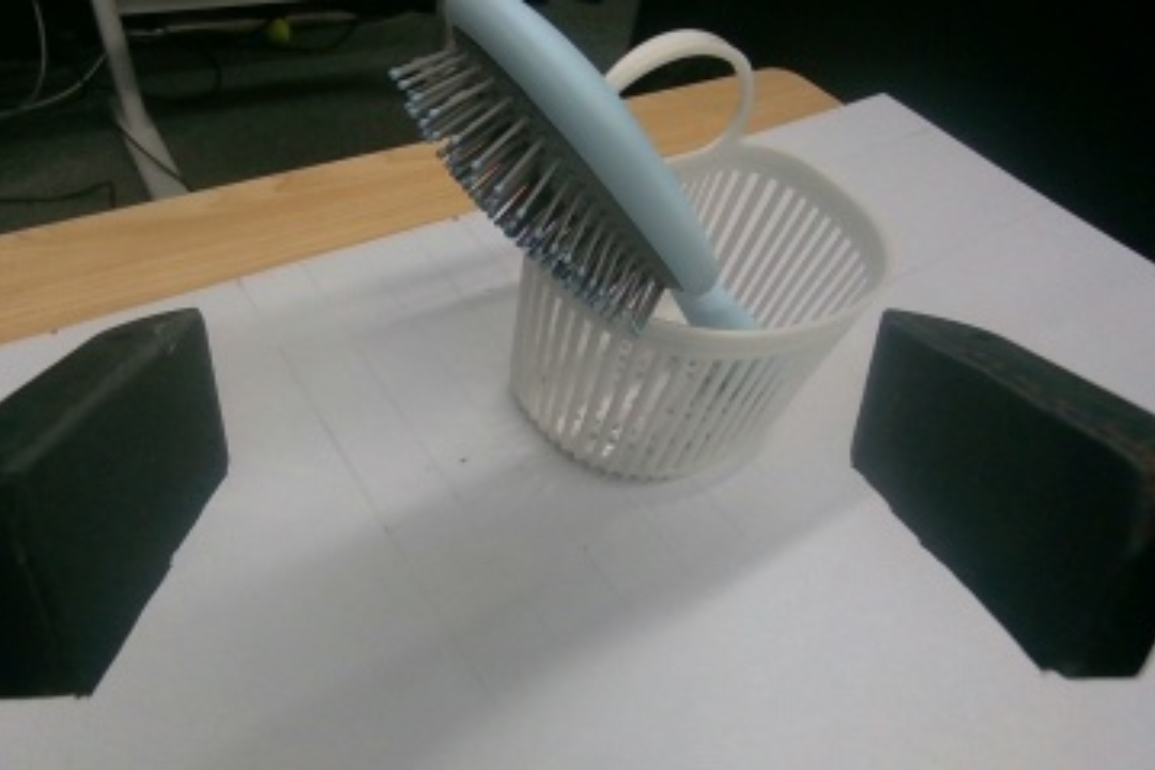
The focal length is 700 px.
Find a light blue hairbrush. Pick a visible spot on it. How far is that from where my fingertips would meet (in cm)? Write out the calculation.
Where the fingertips would meet: pixel (535, 355), depth ≈ 10.8 cm
Light blue hairbrush: pixel (553, 162), depth ≈ 16.1 cm
Ahead = object depth - fingertip depth = 16.1 - 10.8 = 5.3 cm
Right of the fingertips ≈ 0.7 cm
Down from the fingertips ≈ -4.7 cm
Distance = √(ahead² + right² + down²) = √(5.3² + 0.7² + (-4.7)²) = 7.1 cm
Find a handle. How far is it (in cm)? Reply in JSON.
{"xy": [684, 43], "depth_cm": 23.3}
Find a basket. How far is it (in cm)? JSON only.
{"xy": [656, 402], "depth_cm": 24.2}
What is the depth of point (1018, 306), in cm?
40.7
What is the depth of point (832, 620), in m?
0.26
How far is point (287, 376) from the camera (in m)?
0.29
